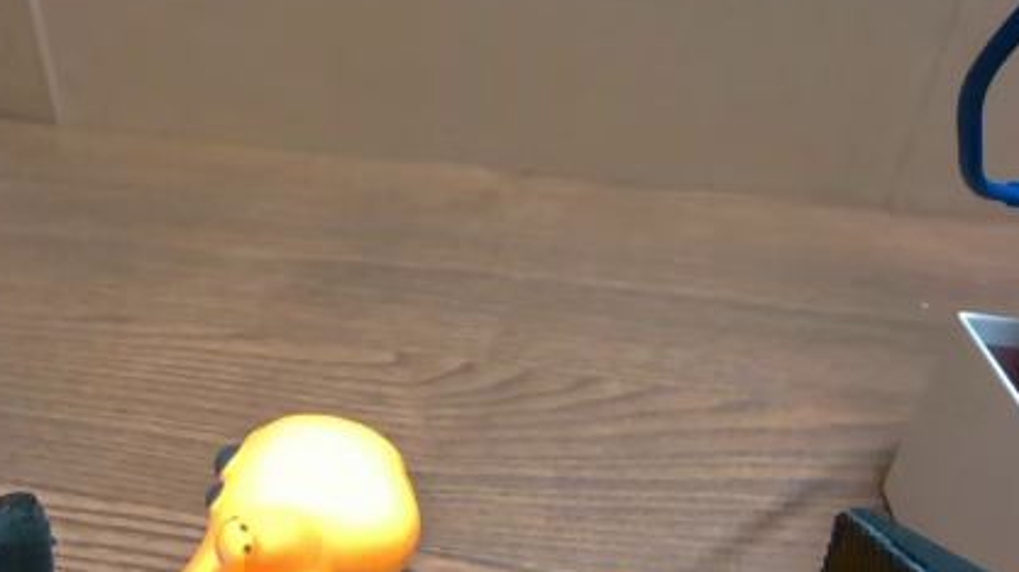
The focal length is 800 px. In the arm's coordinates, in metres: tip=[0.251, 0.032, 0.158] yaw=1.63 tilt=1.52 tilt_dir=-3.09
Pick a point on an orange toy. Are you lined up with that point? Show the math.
Orange toy: pixel (311, 524)
Where the gripper would land, going straight down: below the picture
Offset right in the picture: about -0.032 m
Offset up in the picture: about 0.099 m
Picture right, in the arm's axes = (cos(yaw), sin(yaw)) = (cos(1.63), sin(1.63)) = (-0.059, 0.998)
Picture up, in the arm's axes = (-sin(yaw), cos(yaw)) = (-0.998, -0.059)
Move = offset right * picture right + offset up * picture up = -0.032 * (-0.059, 0.998) + 0.099 * (-0.998, -0.059) = (-0.097, -0.038) m
New position = tip + move = (0.251, 0.032) + (-0.097, -0.038) = (0.154, -0.006) m
Length of the move = sqrt((-0.097)^2 + (-0.038)^2) = 0.104 m
Lined up (within 0.02 m)? 0.104 >= 0.02, so no
